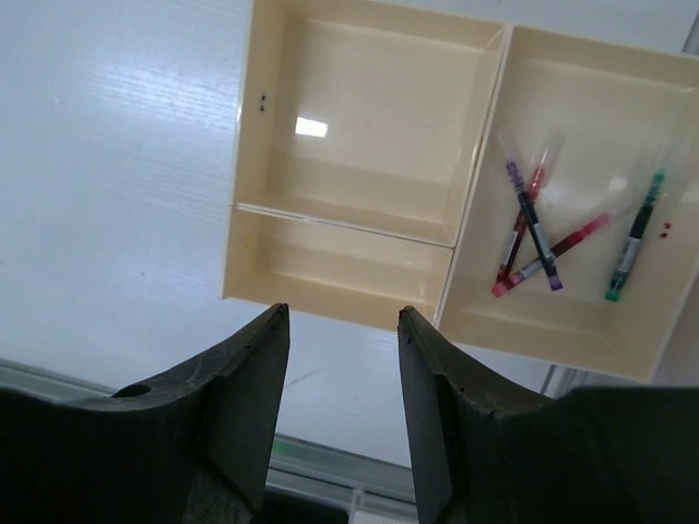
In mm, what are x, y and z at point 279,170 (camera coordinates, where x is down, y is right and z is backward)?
(-76, -69, -370)

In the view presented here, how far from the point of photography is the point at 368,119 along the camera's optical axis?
1.154ft

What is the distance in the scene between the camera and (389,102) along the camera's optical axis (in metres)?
0.347

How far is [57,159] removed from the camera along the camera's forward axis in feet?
1.268

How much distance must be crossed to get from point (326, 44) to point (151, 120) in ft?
0.543

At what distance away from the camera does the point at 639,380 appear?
12.65 inches

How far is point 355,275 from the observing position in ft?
1.276

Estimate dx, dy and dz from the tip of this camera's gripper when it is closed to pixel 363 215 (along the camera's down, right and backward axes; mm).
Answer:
(-54, 9, -199)

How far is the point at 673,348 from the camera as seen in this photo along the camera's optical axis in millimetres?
339

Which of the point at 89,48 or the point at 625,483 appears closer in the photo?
the point at 625,483

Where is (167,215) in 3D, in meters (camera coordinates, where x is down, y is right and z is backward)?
(-0.040, -0.176, -0.392)

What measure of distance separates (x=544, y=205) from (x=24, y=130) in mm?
463

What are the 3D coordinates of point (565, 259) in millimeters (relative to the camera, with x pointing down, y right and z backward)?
(0, 178, -368)

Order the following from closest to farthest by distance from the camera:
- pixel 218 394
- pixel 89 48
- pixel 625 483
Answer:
1. pixel 625 483
2. pixel 218 394
3. pixel 89 48

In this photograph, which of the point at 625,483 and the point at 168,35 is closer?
the point at 625,483

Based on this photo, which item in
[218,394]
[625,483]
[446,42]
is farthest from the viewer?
[446,42]

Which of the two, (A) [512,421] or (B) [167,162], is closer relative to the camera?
(A) [512,421]

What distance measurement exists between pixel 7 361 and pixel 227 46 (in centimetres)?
40.4

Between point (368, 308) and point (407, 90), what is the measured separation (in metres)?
0.180

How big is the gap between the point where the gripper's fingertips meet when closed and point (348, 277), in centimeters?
24.1

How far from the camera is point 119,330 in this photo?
1.408 ft

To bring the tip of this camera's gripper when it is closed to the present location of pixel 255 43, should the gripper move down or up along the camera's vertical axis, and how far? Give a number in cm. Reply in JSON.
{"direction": "up", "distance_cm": 16.5}

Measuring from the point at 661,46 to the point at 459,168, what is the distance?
17.5 cm

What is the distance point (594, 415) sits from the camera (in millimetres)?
33

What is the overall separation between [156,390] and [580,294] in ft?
1.245

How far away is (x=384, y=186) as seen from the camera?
365 millimetres

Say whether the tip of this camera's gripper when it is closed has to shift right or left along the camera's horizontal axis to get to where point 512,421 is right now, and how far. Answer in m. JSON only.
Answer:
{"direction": "right", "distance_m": 0.022}
